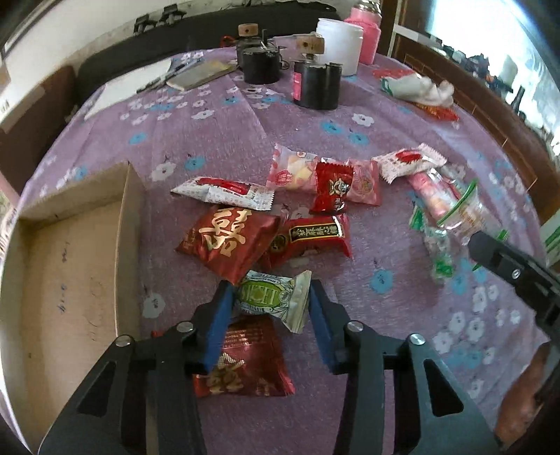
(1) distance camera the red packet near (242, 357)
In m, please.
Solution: 0.096
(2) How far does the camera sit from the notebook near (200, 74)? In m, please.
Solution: 0.292
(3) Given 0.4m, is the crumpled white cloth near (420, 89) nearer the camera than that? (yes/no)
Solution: Yes.
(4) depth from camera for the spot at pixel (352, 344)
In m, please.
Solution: 0.068
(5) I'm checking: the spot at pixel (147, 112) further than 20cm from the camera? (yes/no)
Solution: Yes.
